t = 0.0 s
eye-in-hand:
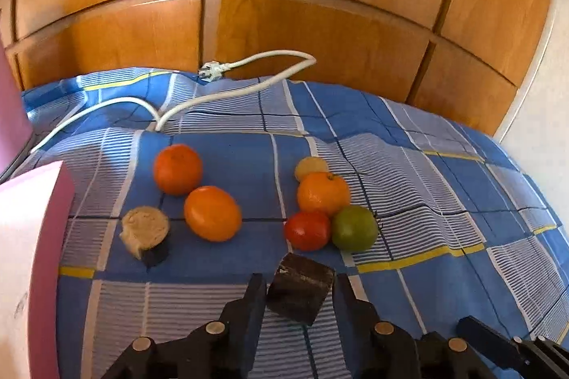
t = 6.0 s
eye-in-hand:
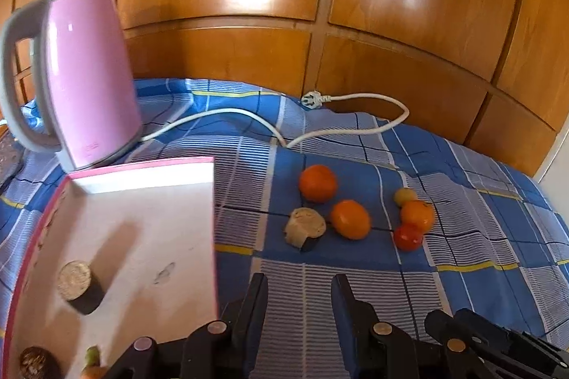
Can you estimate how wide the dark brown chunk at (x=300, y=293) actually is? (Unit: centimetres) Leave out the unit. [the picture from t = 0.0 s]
2.8
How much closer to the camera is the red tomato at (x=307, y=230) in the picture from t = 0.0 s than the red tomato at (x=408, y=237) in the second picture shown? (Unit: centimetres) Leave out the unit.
6.4
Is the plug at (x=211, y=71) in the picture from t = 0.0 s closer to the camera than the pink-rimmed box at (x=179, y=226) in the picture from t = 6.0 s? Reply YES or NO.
NO
